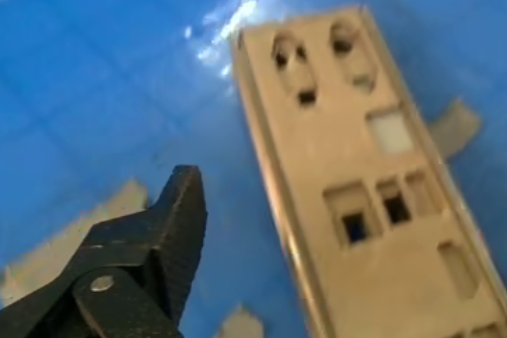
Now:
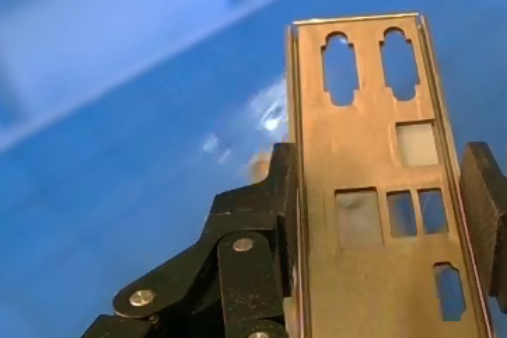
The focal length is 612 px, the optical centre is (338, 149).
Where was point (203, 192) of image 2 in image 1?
[172, 77]
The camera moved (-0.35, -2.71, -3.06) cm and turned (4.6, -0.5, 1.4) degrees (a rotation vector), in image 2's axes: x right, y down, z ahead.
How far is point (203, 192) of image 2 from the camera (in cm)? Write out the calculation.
Same point in image 1: (172, 77)
Lens distortion: small
Without the rotation = (172, 77) rotated by (-4.6, 0.5, -1.4) degrees = (178, 131)
Shift in y = 131 - 192 = -61 px
Pixels from centre = 131 - 149 = -18 px
Depth = (focal length * move down - pixels from centre * move ahead) / shift = (612 * (-2.71) - (-18) * (-3.06)) / (-61) = (-1658.52 - 55.08) / (-61) = -1713.6 / (-61) = 28.1 cm
